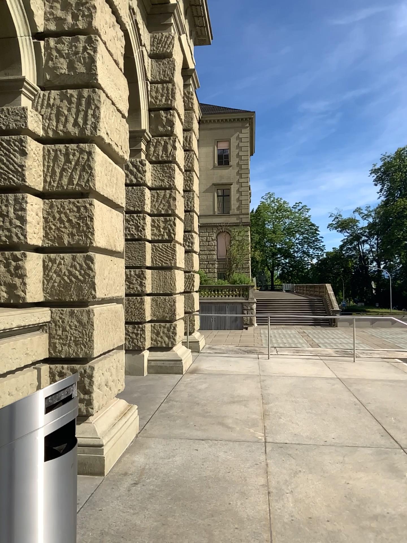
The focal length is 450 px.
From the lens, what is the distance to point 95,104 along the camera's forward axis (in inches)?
166

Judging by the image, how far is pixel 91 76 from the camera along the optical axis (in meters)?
4.23

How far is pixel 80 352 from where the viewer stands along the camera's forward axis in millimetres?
4105

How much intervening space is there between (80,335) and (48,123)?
1.99 m

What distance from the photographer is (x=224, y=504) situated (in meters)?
3.34

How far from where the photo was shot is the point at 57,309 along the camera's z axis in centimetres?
412

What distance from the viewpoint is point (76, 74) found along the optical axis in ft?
13.9

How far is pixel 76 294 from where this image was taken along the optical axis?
13.7 ft

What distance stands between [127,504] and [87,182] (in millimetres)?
2734

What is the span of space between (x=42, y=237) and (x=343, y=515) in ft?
10.9

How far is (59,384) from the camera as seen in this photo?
220cm

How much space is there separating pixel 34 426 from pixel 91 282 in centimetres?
257

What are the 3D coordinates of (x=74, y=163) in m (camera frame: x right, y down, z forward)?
(-1.20, -0.95, 4.21)

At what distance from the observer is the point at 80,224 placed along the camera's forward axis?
4.17 meters

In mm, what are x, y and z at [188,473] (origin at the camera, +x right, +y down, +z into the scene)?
(-118, 1758, 3828)

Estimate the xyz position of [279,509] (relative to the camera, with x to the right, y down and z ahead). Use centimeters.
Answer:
(56, 177, 328)
